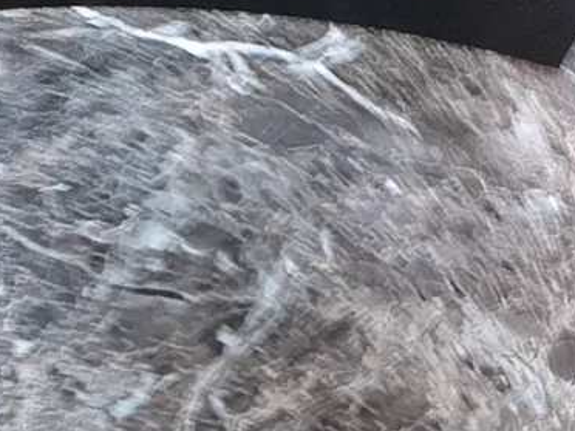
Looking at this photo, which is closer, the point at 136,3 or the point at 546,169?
the point at 546,169

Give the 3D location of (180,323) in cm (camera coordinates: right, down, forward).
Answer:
(-3.0, 3.0, 14.3)

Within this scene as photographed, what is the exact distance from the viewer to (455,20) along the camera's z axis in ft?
0.65

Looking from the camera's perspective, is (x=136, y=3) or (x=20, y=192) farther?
(x=136, y=3)

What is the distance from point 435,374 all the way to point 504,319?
30 mm

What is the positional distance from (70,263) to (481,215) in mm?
132

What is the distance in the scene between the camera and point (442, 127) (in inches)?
7.33

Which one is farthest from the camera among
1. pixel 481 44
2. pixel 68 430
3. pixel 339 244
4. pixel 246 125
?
pixel 481 44

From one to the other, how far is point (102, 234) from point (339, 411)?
8.8 centimetres

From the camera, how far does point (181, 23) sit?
0.21 metres

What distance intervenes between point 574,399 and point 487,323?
3.7cm

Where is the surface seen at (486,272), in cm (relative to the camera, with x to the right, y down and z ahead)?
(6.2, 1.7, 15.8)

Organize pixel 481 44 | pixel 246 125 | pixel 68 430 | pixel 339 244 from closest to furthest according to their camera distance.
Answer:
1. pixel 68 430
2. pixel 339 244
3. pixel 246 125
4. pixel 481 44

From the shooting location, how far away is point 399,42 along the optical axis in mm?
208

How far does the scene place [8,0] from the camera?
8.13 inches

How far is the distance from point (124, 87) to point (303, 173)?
0.248 feet

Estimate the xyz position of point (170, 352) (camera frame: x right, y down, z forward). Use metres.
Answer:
(-0.032, 0.038, 0.139)

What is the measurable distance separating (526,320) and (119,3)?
0.653 feet

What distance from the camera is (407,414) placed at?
5.29 inches

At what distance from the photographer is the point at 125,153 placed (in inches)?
6.77

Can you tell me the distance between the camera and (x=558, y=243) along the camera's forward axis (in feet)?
0.54

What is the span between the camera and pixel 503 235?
0.542ft

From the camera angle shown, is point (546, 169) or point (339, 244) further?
point (546, 169)
